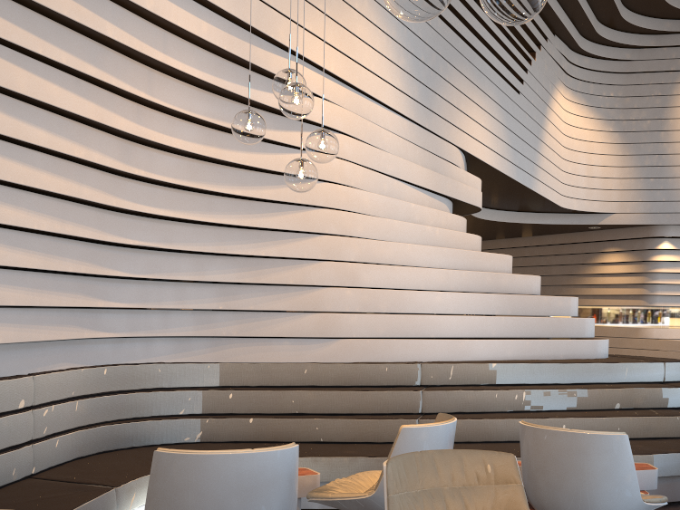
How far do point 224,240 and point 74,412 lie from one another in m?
1.41

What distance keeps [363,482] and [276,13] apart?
2.81m

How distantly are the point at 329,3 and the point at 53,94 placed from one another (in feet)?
7.93

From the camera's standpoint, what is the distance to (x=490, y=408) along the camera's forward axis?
5.65 meters

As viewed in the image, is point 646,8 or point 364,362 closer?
point 364,362

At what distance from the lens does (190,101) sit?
15.1 ft

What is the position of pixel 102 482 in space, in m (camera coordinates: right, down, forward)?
(-1.21, 1.16, 4.02)

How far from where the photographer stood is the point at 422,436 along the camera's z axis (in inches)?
142

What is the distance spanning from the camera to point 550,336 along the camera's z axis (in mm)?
6564

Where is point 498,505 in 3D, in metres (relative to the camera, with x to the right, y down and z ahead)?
(0.58, 0.92, 2.85)

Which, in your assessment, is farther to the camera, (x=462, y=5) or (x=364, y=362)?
(x=462, y=5)

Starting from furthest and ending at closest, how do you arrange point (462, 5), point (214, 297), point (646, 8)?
point (646, 8)
point (462, 5)
point (214, 297)

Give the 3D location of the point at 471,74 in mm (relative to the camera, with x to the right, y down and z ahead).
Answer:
(1328, -1799, 8217)

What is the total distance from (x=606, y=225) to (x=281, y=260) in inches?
336

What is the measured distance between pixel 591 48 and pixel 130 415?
9.81 meters

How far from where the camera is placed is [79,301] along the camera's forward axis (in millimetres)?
4403

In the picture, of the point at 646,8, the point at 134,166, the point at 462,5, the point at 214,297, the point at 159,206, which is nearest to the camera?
the point at 134,166

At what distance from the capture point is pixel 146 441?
16.5 feet

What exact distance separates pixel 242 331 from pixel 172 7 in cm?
213

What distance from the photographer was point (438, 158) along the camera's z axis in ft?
24.2

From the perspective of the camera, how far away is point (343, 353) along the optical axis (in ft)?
18.4

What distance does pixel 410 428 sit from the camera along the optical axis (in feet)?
11.8

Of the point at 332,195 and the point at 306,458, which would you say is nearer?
the point at 306,458
